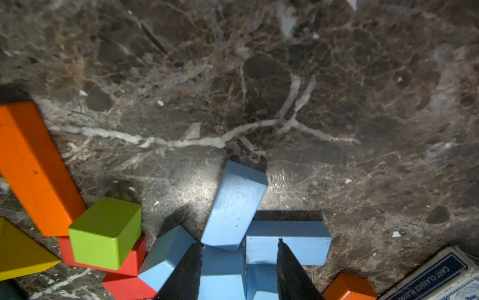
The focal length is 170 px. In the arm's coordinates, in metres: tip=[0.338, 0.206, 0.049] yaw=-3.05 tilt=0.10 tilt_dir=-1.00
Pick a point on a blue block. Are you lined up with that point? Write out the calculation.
Blue block: at (243, 188)
Spot straight below the gripper: (239, 221)
Gap right in the image ≈ 0.002 m
Gap up in the image ≈ 0.026 m
Image right, in the arm's axes = (cos(yaw), sin(yaw)) = (cos(-3.05), sin(-3.05)) = (-0.996, -0.091)
Image up, in the arm's axes = (-sin(yaw), cos(yaw)) = (0.091, -0.996)
Move = gap right × image right + gap up × image up = 0.002 × (-0.996, -0.091) + 0.026 × (0.091, -0.996) = (0.000, -0.026) m
Goal = tip + move = (0.338, 0.206) + (0.000, -0.026) = (0.338, 0.180) m
Length of the move = √(0.000² + (-0.026)²) = 0.026 m
Lined up (within 0.02 m)? 0.026 ≥ 0.02, so no
